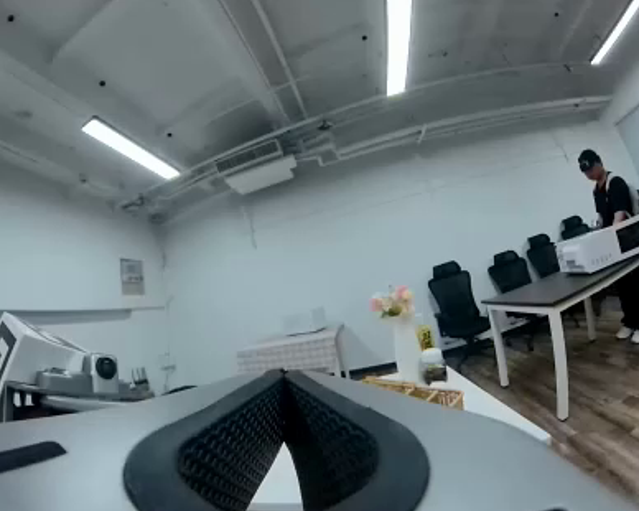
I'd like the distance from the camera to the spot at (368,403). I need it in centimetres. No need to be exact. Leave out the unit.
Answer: 8
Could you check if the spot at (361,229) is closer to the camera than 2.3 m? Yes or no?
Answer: no
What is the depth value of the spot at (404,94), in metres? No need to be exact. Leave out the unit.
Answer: 2.88
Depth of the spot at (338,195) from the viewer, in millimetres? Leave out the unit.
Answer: 3368
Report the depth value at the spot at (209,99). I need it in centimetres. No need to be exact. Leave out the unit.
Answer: 229
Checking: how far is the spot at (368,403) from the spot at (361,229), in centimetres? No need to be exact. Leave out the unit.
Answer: 324
